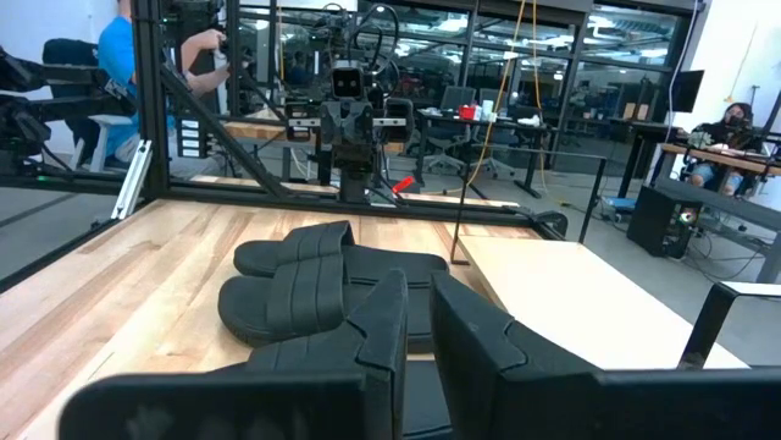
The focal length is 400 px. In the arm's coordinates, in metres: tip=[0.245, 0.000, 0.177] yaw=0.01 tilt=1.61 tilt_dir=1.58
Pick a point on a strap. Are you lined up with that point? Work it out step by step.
Strap: at (313, 242)
Where the gripper would land if it went straight down: below the image
Error right in the image ~ -0.085 m
Error up in the image ~ 0.351 m
Image right, in the arm's axes = (cos(yaw), sin(yaw)) = (cos(0.01), sin(0.01)) = (1.000, 0.010)
Image up, in the arm's axes = (-sin(yaw), cos(yaw)) = (-0.010, 1.000)
Move = error right * image right + error up * image up = -0.085 * (1.000, 0.010) + 0.351 * (-0.010, 1.000) = (-0.089, 0.350) m
Goal = tip + move = (0.245, 0.000) + (-0.089, 0.350) = (0.156, 0.350) m
Distance to move = sqrt((-0.089)**2 + 0.350**2) = 0.361 m
Lined up (within 0.02 m)? 0.361 >= 0.02, so no
